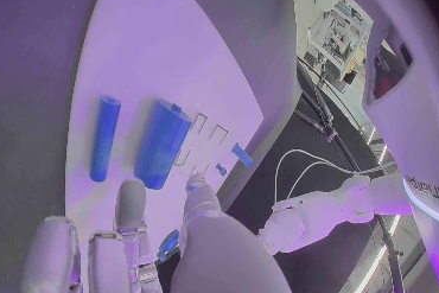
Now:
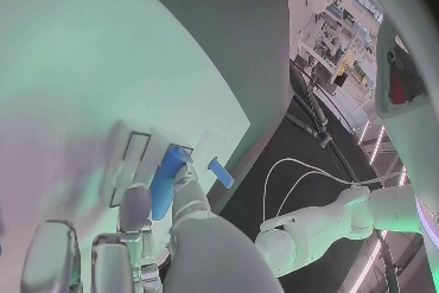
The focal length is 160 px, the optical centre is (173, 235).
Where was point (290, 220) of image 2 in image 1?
[298, 202]
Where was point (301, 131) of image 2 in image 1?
[309, 126]
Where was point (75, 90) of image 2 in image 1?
[173, 80]
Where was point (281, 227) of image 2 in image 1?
[291, 208]
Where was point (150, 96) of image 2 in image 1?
[206, 92]
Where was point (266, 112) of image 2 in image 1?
[277, 106]
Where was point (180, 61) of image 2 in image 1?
[224, 70]
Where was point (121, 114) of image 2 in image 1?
[191, 101]
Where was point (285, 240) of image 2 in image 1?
[294, 219]
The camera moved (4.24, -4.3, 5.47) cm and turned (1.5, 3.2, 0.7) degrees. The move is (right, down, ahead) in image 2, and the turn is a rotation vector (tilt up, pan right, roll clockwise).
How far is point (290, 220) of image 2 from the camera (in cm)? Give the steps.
In image 1: (298, 202)
Lens distortion: too large to triangulate
Depth ≈ 32.0 cm
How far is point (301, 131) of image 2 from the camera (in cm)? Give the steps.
In image 1: (309, 126)
Lens distortion: too large to triangulate
Depth ≈ 49.8 cm
